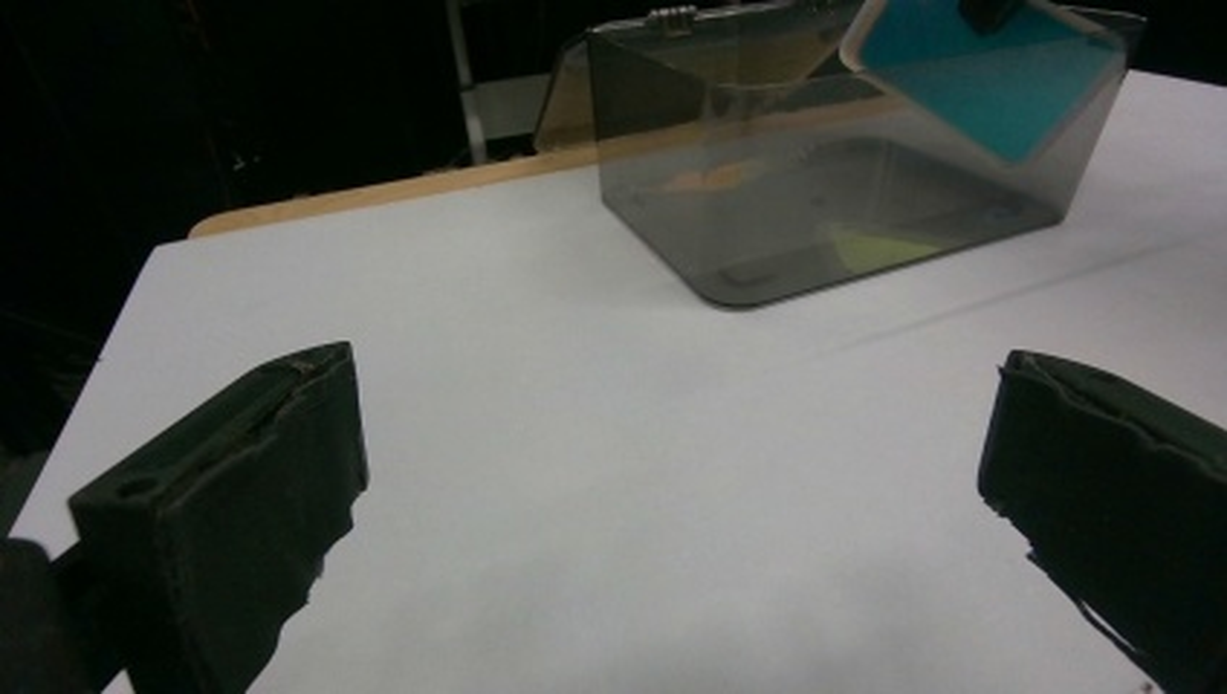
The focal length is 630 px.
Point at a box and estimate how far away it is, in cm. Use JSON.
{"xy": [811, 203], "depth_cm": 26.3}
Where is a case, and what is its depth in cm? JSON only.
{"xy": [965, 70], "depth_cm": 25.4}
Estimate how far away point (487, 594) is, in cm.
17.7
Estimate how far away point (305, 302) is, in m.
0.315
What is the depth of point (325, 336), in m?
0.288
